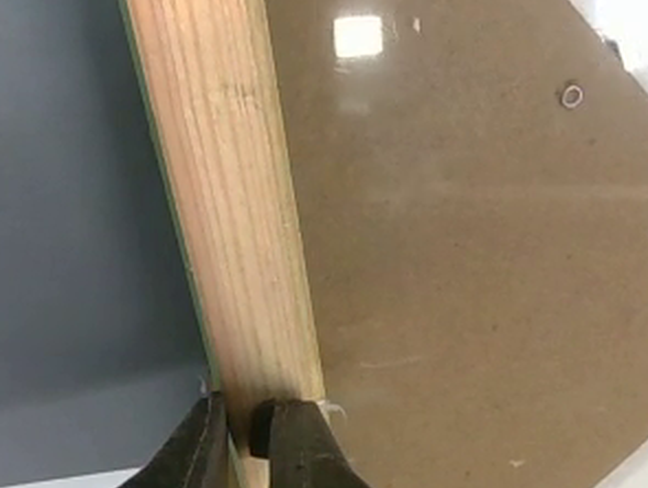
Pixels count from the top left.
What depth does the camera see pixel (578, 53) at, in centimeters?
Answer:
Pixel (578, 53) sits about 15.9 cm away.
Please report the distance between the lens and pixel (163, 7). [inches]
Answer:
The camera is 4.5 in from pixel (163, 7).
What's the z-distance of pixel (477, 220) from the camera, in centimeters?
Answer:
The depth is 16.9 cm.
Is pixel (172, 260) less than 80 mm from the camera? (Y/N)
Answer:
N
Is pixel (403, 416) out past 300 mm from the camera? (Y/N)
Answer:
N
